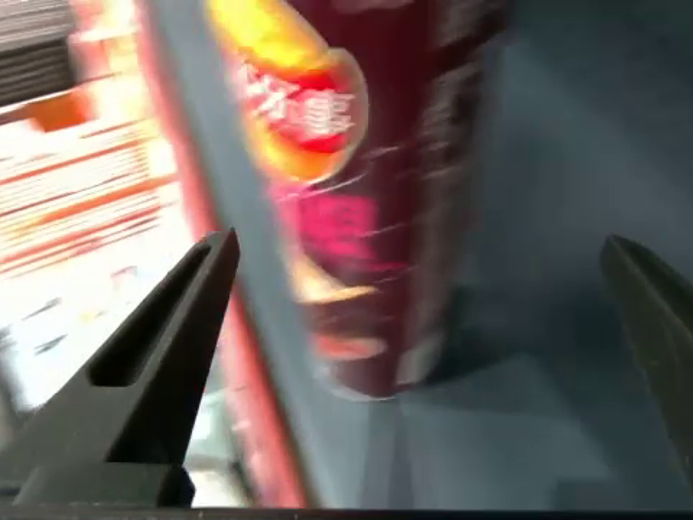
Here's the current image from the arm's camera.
[request] From the camera, how far is the spot at <361, 477>?
[reply] Around 21.4 cm
[request] The spot at <186, 156> — depth?
[reply] Around 33.4 cm
[request] need distance the spot at <186, 156> to the spot at <314, 490>
[reply] Around 23.3 cm
[request] Which is further off, the spot at <314, 490> or the spot at <516, 91>?
[reply] The spot at <516, 91>
[request] Camera distance of the spot at <660, 477>?
[reply] Around 20.1 cm
[request] Can you estimate how far the spot at <513, 350> is from the spot at <660, 477>?
[reply] Around 8.5 cm
[request] What is the distance between the camera and the spot at <513, 350>?
[reply] Around 24.1 cm
